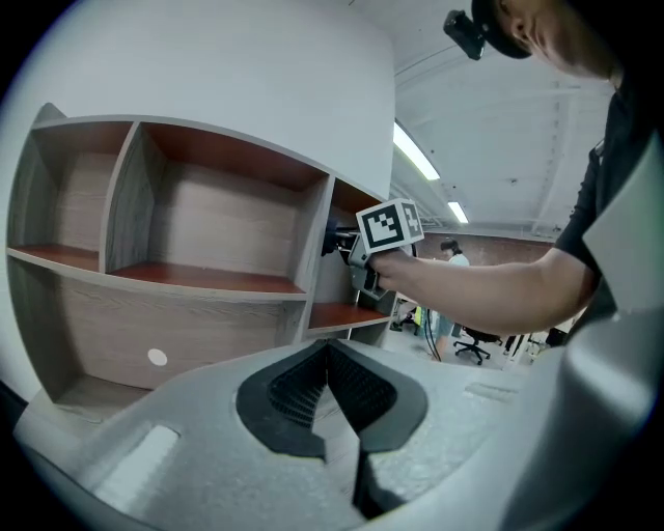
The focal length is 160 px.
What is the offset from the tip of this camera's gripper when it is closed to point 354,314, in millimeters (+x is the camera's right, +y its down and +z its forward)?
(54, 76, 267)

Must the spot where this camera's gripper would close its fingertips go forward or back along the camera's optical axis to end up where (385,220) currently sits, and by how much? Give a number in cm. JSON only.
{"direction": "forward", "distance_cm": 9.6}

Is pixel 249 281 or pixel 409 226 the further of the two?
pixel 249 281

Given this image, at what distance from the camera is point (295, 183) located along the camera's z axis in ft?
0.970

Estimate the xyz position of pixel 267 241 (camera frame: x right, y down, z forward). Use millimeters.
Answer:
(-136, -48, 328)

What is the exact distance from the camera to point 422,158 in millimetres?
1493

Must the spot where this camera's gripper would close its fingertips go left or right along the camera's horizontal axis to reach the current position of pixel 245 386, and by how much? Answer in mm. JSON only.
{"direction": "left", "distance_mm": 44}

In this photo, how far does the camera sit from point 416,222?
21.9cm

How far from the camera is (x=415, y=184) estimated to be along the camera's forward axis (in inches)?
109.98

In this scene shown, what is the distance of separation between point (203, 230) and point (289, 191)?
20.3 centimetres

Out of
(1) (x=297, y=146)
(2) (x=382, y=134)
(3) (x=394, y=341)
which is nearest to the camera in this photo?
(1) (x=297, y=146)

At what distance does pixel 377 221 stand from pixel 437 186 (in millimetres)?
3381

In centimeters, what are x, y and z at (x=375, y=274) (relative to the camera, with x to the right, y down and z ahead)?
(8.0, 2.0, 26.6)

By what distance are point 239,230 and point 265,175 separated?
123 millimetres

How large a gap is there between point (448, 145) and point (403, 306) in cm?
280.8

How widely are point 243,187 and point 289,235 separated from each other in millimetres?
147

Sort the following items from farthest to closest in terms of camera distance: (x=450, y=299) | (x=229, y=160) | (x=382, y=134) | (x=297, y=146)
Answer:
1. (x=382, y=134)
2. (x=297, y=146)
3. (x=229, y=160)
4. (x=450, y=299)

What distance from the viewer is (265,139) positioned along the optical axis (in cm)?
29.4

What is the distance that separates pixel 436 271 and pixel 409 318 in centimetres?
316.9

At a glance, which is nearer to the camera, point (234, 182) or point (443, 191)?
point (234, 182)

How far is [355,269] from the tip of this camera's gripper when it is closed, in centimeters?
17.7

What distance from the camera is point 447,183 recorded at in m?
2.416

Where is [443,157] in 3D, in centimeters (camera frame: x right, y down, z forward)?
(174.6, -162.1, 180.9)

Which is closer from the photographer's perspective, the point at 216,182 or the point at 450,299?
the point at 450,299

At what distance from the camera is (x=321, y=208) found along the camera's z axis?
0.250 meters

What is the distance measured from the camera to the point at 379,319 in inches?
14.64

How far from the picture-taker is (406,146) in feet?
4.595
